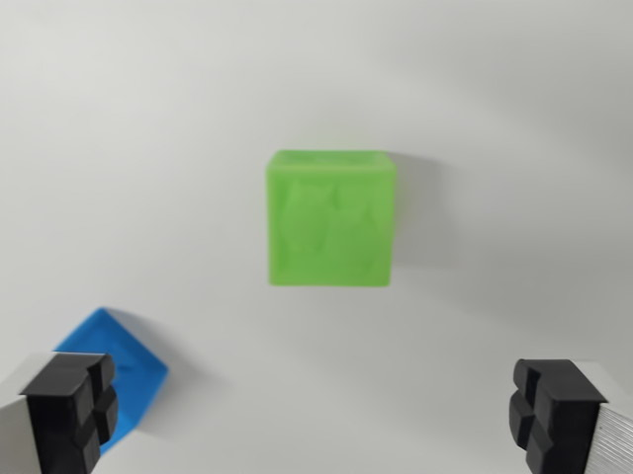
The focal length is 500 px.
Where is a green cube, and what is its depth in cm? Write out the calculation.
Location: (330, 197)
Edges: (269, 217), (393, 218)
Span in pixels = √((393 − 269)² + (218 − 217)²) = 124 px
Real span ≈ 5.4 cm
Distance = focal length × real span / span in pixels = 500 × 5.4 / 124 = 21.8 cm
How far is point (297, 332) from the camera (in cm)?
28.8
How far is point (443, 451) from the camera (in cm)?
31.0
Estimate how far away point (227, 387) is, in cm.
29.8
